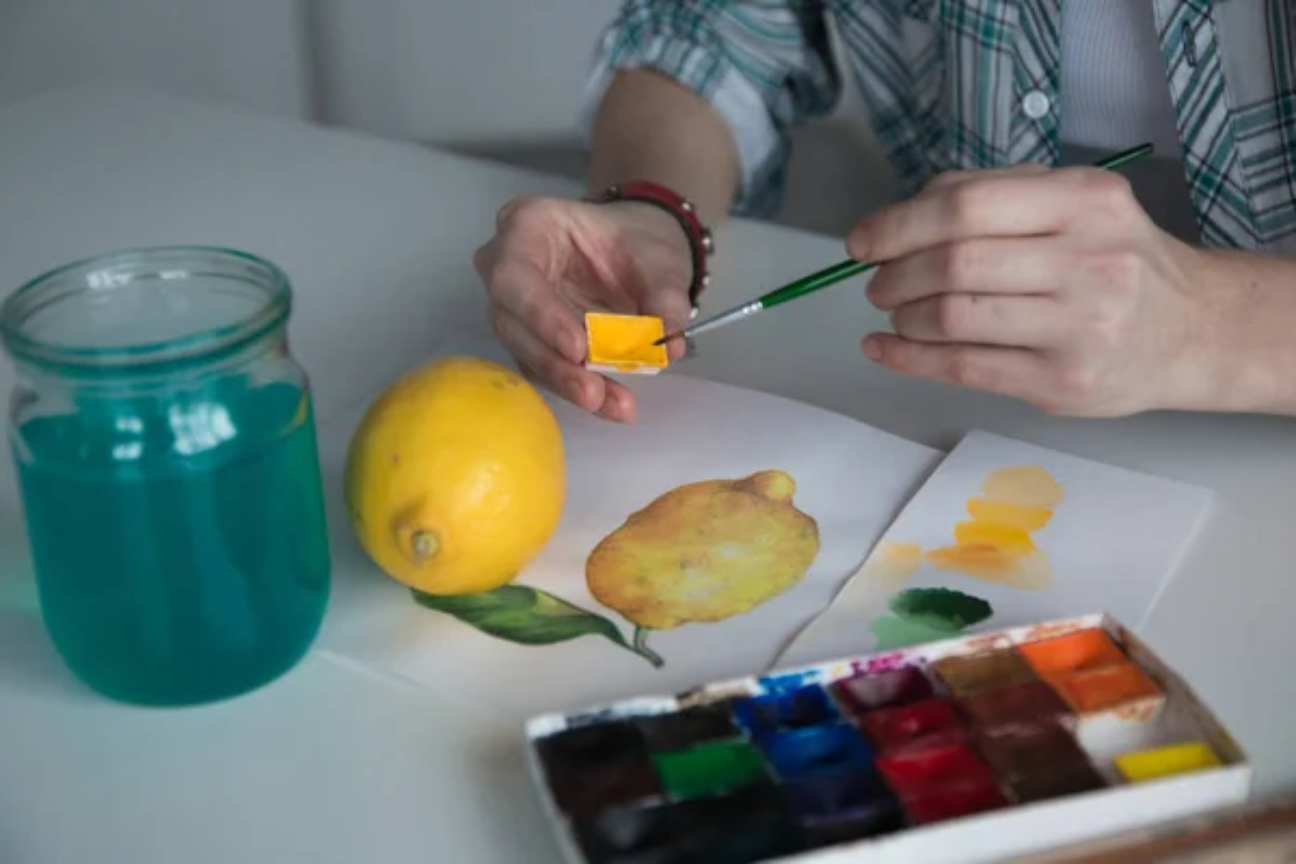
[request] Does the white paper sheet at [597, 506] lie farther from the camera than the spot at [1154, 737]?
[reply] Yes
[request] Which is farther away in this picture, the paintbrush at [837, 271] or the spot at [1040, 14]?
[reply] The farther one is the spot at [1040, 14].
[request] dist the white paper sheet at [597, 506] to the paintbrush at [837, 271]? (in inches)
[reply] approx 4.2 inches
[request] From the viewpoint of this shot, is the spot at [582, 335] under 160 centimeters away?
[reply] Yes
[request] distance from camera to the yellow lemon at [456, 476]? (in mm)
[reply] Somewhere near 598 millimeters.
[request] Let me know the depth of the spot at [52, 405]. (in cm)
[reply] Depth: 56.8 centimeters.
